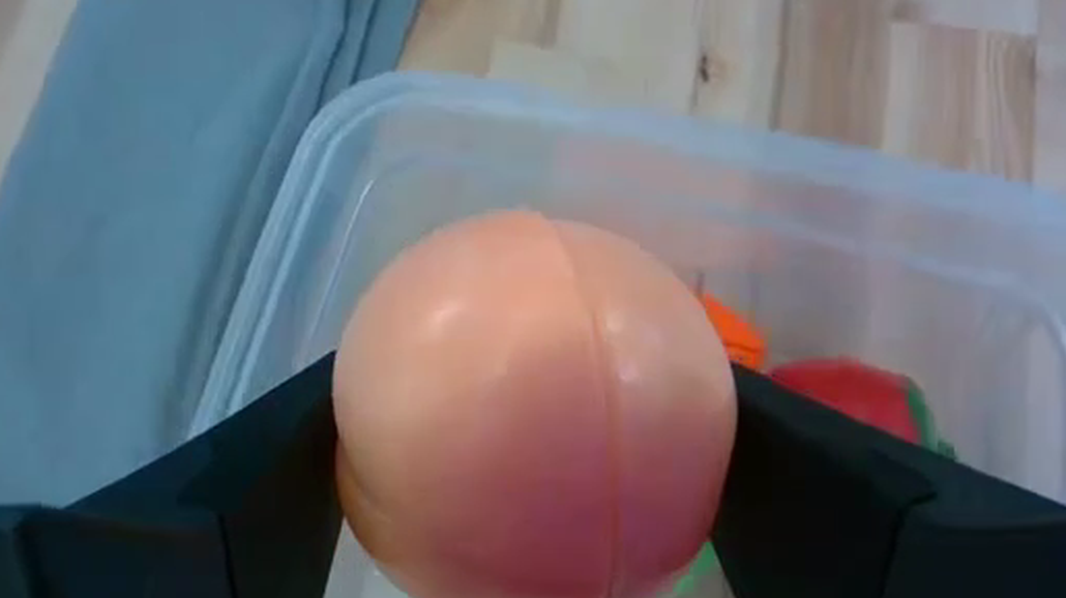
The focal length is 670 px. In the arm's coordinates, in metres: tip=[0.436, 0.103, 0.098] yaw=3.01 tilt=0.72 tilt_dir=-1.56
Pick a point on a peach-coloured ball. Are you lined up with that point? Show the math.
Peach-coloured ball: pixel (535, 406)
Going straight down, the gripper lands at: (509, 377)
Offset right in the image ≈ 0.003 m
Offset up in the image ≈ -0.010 m
Image right, in the arm's axes = (cos(yaw), sin(yaw)) = (cos(3.01), sin(3.01)) = (-0.991, 0.131)
Image up, in the arm's axes = (-sin(yaw), cos(yaw)) = (-0.131, -0.991)
Move = offset right × image right + offset up × image up = 0.003 × (-0.991, 0.131) + (-0.010) × (-0.131, -0.991) = (-0.002, 0.010) m
Goal = tip + move = (0.436, 0.103) + (-0.002, 0.010) = (0.434, 0.113) m
Length of the move = √((-0.002)² + 0.010²) = 0.010 m
Lined up (within 0.02 m)? 0.010 < 0.02, so yes
